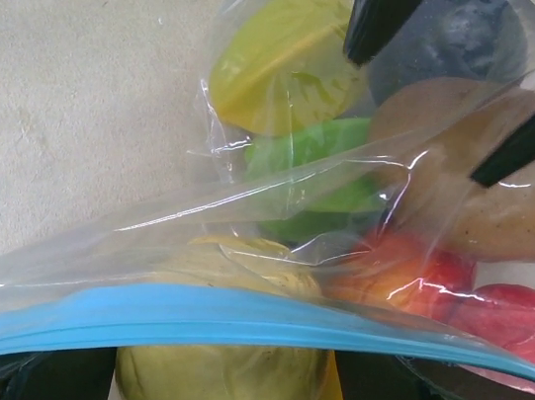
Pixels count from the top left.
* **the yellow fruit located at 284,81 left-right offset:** Right: 22 mm.
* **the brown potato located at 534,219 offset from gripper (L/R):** Right: 108 mm.
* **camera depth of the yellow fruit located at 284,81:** 174 mm.
